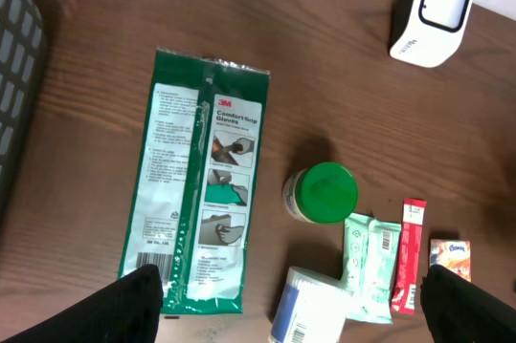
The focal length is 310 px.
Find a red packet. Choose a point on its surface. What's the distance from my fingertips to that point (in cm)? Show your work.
Where the fingertips would meet: pixel (288, 281), depth ~ 9.5 cm
Red packet: pixel (402, 300), depth ~ 41.9 cm
Ahead = object depth - fingertip depth = 41.9 - 9.5 = 32.4 cm
Right of the fingertips ~ 15.2 cm
Down from the fingertips ~ 14.2 cm
Total distance = sqrt(ahead**2 + right**2 + down**2) = sqrt(32.4**2 + 15.2**2 + 14.2**2) = 38.5 cm
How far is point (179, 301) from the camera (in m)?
0.339
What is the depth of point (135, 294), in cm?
8.0
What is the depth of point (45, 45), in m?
0.333
